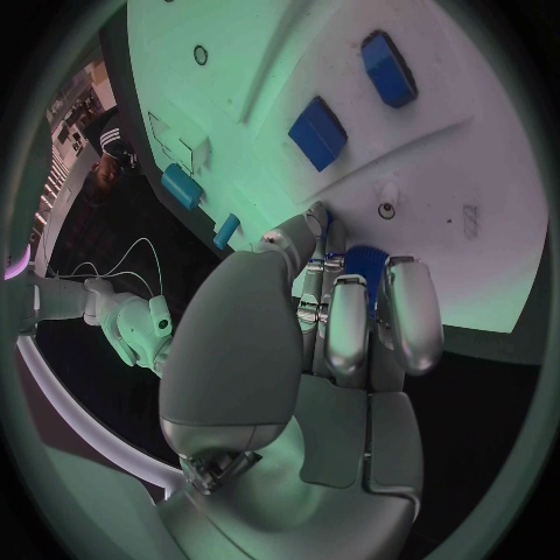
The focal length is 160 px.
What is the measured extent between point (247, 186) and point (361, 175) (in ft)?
0.366

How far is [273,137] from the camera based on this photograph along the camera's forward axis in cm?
8.2

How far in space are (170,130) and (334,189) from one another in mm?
166

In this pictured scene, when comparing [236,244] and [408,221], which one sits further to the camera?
[236,244]

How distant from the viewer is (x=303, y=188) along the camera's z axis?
0.104 metres

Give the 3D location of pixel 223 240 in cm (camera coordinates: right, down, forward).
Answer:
(-7.2, -4.0, 18.5)

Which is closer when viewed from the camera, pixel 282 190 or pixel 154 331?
pixel 282 190

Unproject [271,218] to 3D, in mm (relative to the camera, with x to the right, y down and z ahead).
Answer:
(-12, -57, 173)

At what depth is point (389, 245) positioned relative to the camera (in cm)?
10.5

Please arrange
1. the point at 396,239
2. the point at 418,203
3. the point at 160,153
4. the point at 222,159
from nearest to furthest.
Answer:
1. the point at 418,203
2. the point at 396,239
3. the point at 222,159
4. the point at 160,153

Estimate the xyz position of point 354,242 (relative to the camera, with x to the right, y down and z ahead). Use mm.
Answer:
(62, -27, 128)

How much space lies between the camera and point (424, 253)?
0.285 ft

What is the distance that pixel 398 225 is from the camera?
3.45 inches

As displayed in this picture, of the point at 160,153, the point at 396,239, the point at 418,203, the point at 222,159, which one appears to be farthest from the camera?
the point at 160,153

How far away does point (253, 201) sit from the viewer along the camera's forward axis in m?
0.166

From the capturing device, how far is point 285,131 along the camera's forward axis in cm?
7.6

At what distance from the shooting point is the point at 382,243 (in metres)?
0.108

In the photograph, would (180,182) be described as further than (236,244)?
No

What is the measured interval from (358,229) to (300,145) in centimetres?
7.6

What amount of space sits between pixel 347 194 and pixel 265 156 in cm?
6.0

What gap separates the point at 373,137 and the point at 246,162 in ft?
0.350

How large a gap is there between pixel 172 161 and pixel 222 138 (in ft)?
0.463

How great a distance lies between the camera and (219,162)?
14.2 centimetres
